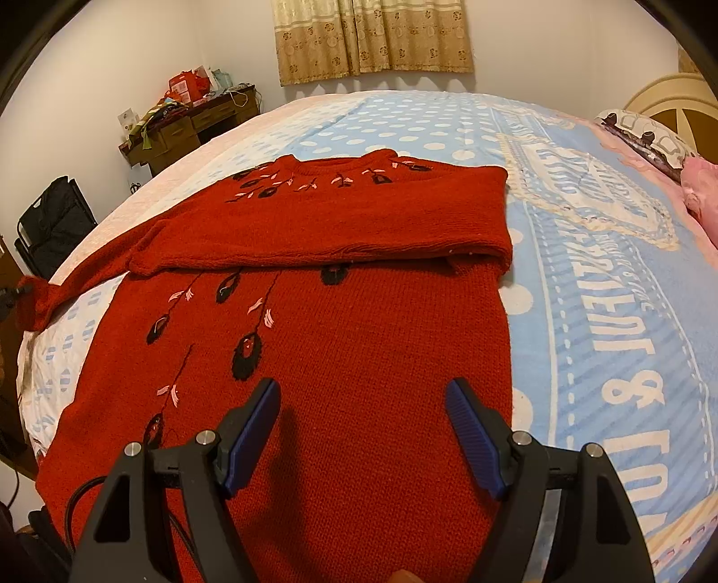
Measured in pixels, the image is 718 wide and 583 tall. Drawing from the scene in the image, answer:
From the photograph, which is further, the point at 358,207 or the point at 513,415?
the point at 358,207

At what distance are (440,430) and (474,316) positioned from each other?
66mm

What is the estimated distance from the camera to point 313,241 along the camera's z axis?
0.20m

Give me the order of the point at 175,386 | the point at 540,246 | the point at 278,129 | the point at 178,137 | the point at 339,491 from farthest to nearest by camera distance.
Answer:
1. the point at 178,137
2. the point at 278,129
3. the point at 540,246
4. the point at 175,386
5. the point at 339,491

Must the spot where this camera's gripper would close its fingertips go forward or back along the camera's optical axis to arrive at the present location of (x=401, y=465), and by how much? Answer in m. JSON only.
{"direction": "back", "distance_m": 0.027}

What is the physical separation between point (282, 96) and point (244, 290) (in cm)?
267.5

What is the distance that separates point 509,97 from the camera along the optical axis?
4.602 feet

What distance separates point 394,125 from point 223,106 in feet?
6.98

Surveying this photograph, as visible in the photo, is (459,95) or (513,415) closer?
(513,415)

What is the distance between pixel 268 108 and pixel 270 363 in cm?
284.4

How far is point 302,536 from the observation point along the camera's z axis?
0.09 m

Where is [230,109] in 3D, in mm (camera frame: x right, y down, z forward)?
(-1124, -1692, 1699)

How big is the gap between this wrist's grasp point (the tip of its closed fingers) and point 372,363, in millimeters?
12

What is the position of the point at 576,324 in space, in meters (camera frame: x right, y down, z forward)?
(0.129, 0.010, 0.129)

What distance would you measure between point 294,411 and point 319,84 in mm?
2588

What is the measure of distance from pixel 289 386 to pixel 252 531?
7.9cm

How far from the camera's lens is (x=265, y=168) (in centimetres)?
35.1

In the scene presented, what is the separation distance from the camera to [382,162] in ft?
1.02

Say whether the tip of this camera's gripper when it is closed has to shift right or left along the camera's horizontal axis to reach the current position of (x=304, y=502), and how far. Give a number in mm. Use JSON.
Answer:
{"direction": "left", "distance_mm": 26}

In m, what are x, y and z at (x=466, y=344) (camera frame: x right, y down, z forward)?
(0.054, 0.019, 0.135)

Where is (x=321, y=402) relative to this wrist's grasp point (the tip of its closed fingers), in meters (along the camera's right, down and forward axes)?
(-0.021, 0.009, -0.001)

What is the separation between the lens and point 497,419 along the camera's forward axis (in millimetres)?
79

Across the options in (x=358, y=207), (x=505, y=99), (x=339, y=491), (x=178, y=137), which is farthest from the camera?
(x=178, y=137)

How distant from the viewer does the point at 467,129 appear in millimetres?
412

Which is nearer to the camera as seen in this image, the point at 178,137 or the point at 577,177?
the point at 577,177

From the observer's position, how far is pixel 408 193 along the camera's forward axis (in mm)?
237

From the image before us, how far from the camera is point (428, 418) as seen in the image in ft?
0.38
